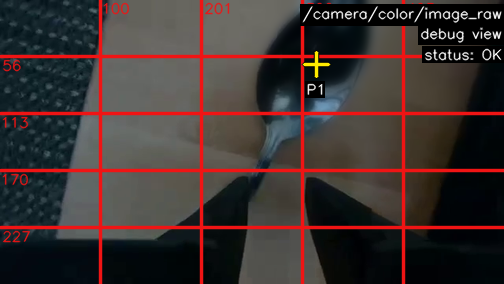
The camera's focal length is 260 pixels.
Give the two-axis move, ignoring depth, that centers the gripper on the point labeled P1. 1.7 cm right; 4.9 cm up.
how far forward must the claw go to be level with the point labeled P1 ~1.9 cm.
